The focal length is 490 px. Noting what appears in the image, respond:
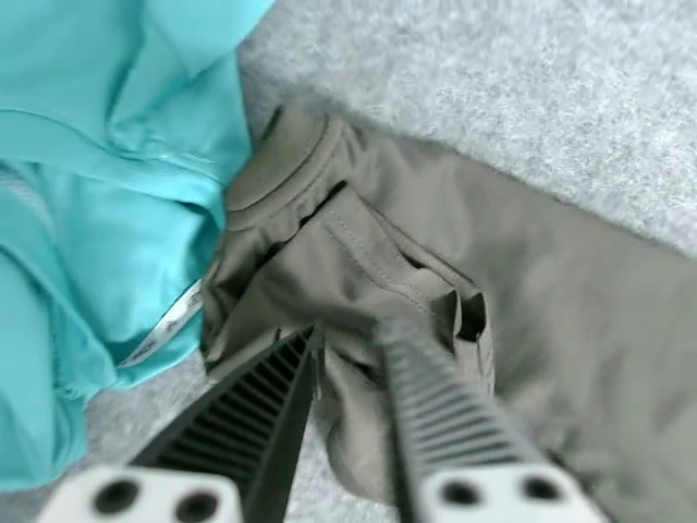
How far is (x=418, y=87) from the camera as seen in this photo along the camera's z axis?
0.728 ft

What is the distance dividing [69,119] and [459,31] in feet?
0.543

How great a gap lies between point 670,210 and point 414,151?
0.414ft

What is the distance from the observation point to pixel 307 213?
195 mm

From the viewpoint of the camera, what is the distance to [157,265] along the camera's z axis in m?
0.209

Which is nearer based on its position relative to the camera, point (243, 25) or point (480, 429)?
point (480, 429)

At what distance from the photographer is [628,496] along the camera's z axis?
0.795 feet

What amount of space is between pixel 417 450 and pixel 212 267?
0.133 m

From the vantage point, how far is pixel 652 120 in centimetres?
23.1

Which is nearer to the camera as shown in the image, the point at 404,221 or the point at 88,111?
the point at 88,111

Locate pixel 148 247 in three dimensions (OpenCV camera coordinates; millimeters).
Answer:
(-84, -6, 206)

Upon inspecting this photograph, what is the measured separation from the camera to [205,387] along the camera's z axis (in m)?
0.225

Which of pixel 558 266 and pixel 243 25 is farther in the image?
pixel 558 266

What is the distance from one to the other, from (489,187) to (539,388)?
3.87 inches

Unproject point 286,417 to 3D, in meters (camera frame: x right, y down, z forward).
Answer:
(-0.012, 0.031, 0.099)

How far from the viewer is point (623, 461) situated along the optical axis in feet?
0.791

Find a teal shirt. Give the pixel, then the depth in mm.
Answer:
(110, 163), 190 mm

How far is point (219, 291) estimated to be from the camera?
0.195 m
